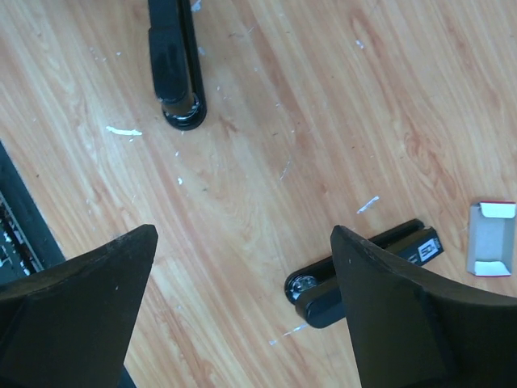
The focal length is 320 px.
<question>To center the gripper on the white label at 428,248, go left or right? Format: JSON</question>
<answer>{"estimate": "right"}</answer>
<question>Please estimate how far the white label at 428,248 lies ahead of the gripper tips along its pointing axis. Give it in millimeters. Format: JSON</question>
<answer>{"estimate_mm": 61}</answer>
